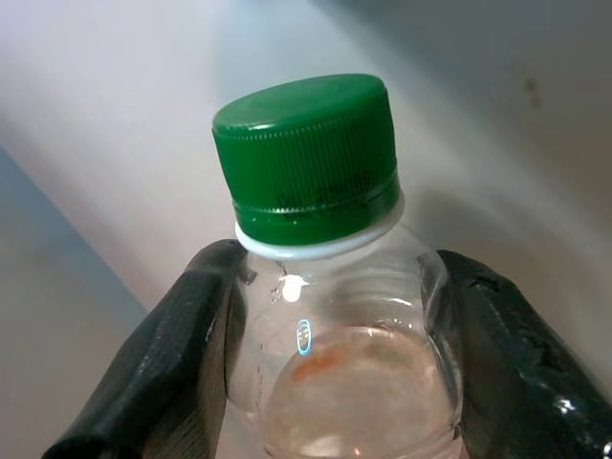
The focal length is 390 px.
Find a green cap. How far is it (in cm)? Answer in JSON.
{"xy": [307, 145], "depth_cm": 6.0}
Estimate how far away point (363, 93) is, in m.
0.062
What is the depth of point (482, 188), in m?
0.091
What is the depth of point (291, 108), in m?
0.062
